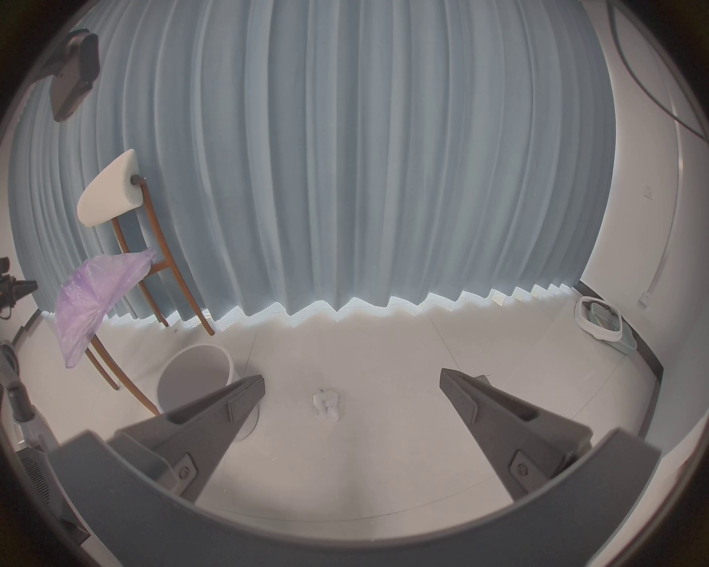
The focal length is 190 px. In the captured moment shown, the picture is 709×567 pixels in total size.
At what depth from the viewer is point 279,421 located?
483 mm

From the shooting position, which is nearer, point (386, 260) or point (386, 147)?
point (386, 147)

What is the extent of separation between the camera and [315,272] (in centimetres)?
82.3

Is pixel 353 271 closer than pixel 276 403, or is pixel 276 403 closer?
pixel 276 403

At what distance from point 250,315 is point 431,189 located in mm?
919

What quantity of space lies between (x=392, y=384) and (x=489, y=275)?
0.724 meters

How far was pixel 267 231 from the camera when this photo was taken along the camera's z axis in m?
0.615

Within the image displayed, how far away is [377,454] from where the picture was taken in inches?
16.05

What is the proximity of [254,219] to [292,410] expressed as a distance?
0.684 m

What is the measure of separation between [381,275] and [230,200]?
2.103 feet

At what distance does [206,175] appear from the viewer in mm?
473

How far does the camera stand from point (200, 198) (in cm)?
57.2

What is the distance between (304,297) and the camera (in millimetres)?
845

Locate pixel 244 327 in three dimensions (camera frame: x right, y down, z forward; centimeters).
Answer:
(-50.4, 19.3, 80.3)

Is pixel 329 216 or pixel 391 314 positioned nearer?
pixel 329 216

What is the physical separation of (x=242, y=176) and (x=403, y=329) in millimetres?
867

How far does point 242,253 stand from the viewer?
0.677 meters

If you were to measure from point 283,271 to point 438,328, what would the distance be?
69.3cm

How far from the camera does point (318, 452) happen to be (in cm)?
41.5

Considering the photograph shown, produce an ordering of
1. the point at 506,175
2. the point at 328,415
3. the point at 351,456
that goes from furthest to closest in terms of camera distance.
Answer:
1. the point at 506,175
2. the point at 328,415
3. the point at 351,456

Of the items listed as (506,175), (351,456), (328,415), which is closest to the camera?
(351,456)

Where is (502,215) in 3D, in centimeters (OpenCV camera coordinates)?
(65.3, -30.6, 67.9)

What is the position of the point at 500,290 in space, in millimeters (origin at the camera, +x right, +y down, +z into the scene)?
(818, 29, 900)
